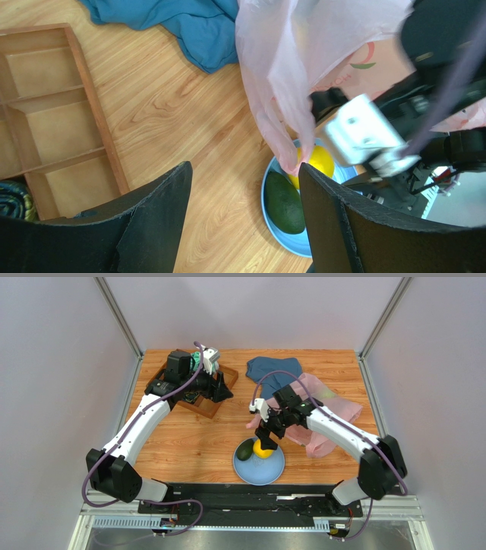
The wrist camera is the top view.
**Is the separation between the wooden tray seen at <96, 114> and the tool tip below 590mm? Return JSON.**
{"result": true}

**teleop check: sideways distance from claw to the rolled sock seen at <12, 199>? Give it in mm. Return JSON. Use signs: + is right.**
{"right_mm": -252}

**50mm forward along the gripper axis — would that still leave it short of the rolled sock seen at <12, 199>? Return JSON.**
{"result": false}

